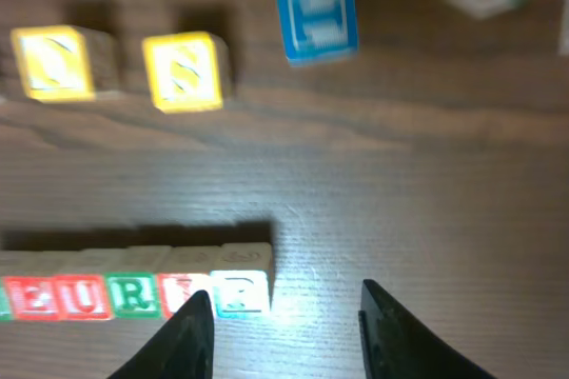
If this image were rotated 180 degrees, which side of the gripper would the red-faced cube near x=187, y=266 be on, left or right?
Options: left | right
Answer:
right
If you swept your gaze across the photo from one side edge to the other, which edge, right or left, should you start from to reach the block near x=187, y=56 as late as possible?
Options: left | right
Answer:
right
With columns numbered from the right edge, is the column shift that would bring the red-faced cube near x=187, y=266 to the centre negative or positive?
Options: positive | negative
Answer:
negative
